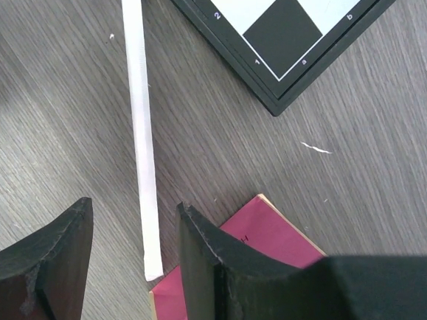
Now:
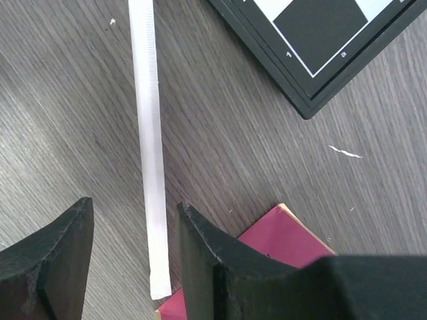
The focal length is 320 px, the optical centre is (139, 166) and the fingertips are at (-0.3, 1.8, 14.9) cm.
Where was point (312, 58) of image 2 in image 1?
[277, 65]
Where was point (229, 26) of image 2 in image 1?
[207, 39]
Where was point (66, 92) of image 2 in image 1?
[73, 94]
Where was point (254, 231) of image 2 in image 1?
[237, 219]
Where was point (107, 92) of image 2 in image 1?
[107, 94]
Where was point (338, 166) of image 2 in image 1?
[311, 160]
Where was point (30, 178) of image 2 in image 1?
[41, 167]
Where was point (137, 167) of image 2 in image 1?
[132, 159]
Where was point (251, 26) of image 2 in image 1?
[225, 39]
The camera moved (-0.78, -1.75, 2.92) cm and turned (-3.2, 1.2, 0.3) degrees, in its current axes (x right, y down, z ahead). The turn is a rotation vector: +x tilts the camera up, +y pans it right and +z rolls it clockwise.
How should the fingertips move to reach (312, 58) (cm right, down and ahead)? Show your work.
In image 1: (277, 65)
Lens distortion: small
Without the rotation = (277, 65) rotated by (3.2, -1.2, -0.3) degrees = (271, 45)
Parallax in x = 271 - 312 = -41 px
Pixels from centre = 271 - 139 = 132 px
Depth = (focal length * move right - pixels from centre * move ahead) / parallax = (320 * (-0.78) - 132 * 2.92) / (-41) = (-249.6 - 385.44) / (-41) = -635.04 / (-41) = 15.5 cm
Right of the camera = (x - centre x) * depth / focal length = (312 - 139) * 15.5 / 320 = 8.4 cm
Down from the camera = (y - centre y) * depth / focal length = (58 - 166) * 15.5 / 320 = -5.2 cm
Offset = (right, down, depth) - fingertips = (8.4, -5.2, 15.5) - (-0.3, 1.8, 14.9) = (8.7, -7.0, 0.6) cm
Is that point where the fingertips would close? no
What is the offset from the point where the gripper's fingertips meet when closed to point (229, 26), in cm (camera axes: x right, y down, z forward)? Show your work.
In image 1: (207, 39)
Lens distortion: small
Without the rotation = (207, 39) rotated by (3.2, -1.2, -0.3) degrees = (201, 18)
Parallax in x = 201 - 229 = -28 px
Pixels from centre = 201 - 139 = 62 px
Depth = (focal length * move right - pixels from centre * move ahead) / parallax = (320 * (-0.78) - 62 * 2.92) / (-28) = (-249.6 - 181.04) / (-28) = -430.64 / (-28) = 15.4 cm
Right of the camera = (x - centre x) * depth / focal length = (229 - 139) * 15.4 / 320 = 4.3 cm
Down from the camera = (y - centre y) * depth / focal length = (26 - 166) * 15.4 / 320 = -6.7 cm
Offset = (right, down, depth) - fingertips = (4.3, -6.7, 15.4) - (-0.3, 1.8, 14.9) = (4.6, -8.5, 0.5) cm
Is that point where the fingertips would close? no
